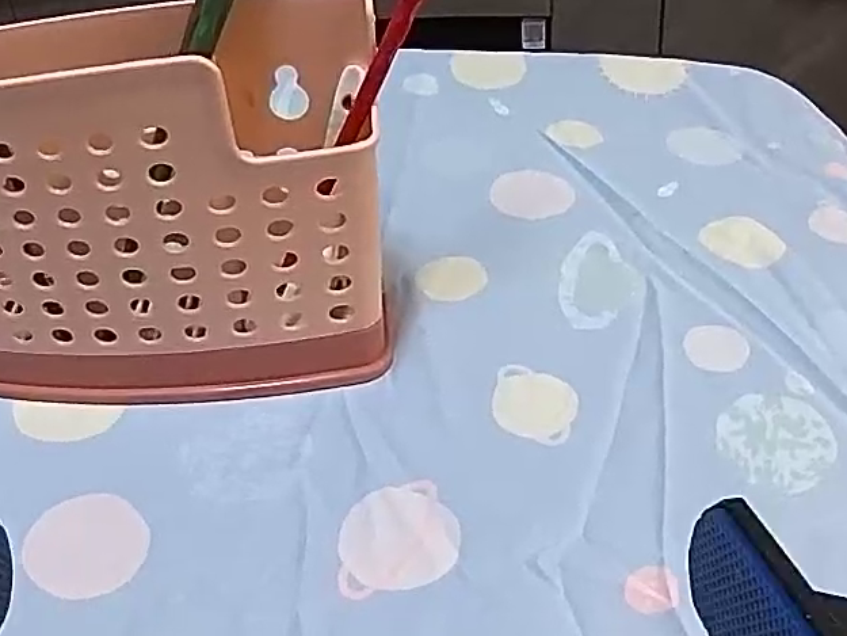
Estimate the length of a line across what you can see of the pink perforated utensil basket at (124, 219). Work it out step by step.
True size: about 15.8 cm
Edge pixels: (118, 10), (148, 401)
Apparent size = sqrt((148 - 118)^2 + (401 - 10)^2) = 392 px
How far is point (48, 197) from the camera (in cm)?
28.3
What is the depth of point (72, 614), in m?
0.256
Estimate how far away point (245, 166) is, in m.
0.279
